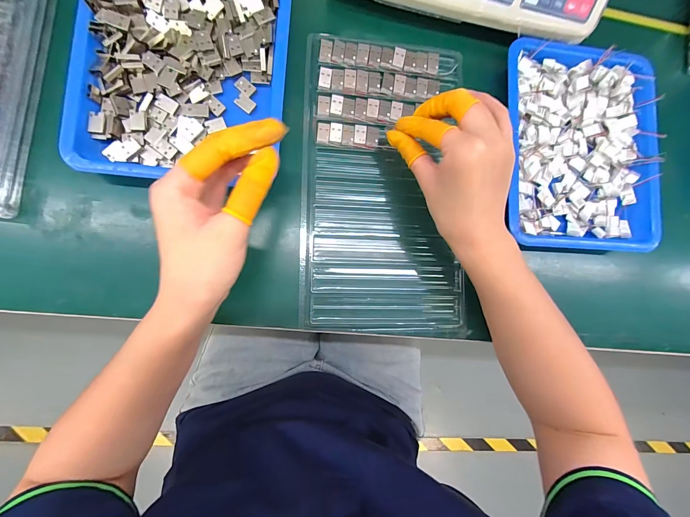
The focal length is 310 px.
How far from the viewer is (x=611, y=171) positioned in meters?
0.339

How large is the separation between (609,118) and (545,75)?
0.089 meters

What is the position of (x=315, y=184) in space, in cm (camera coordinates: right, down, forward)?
(-2.8, -7.1, 29.6)

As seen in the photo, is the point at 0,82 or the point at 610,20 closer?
the point at 0,82

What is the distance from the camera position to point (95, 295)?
265 mm

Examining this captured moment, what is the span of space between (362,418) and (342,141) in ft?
1.035

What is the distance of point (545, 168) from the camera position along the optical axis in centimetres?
32.6

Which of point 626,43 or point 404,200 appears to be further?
point 626,43

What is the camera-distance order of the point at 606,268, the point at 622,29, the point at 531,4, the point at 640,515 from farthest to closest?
1. the point at 622,29
2. the point at 606,268
3. the point at 531,4
4. the point at 640,515

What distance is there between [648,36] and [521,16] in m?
0.248

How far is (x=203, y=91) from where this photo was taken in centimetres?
28.3

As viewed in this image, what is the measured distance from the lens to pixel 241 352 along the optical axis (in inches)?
17.13

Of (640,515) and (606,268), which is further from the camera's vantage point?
(606,268)

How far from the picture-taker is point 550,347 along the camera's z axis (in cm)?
26.5

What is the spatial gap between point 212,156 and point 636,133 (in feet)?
1.410

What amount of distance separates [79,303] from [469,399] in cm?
122.2

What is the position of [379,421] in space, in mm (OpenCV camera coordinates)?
(44, 205, 385)

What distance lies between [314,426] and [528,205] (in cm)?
31.9

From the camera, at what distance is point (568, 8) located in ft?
1.010

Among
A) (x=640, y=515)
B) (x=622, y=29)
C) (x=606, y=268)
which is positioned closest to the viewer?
(x=640, y=515)

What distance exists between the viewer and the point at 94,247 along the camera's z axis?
0.270 meters

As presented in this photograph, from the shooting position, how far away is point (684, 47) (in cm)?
37.9

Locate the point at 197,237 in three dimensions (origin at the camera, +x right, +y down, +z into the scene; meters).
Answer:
(-0.088, -0.012, 0.183)
